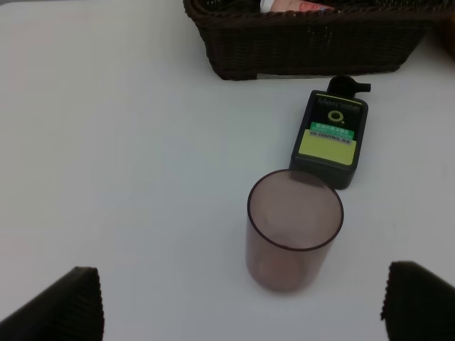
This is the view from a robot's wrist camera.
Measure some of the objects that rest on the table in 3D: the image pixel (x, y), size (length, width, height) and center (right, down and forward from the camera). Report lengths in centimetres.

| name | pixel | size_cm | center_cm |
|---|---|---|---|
| translucent brown cup | [295, 217] | [6.9, 6.6, 10.6] | [4.8, 5.7, 34.9] |

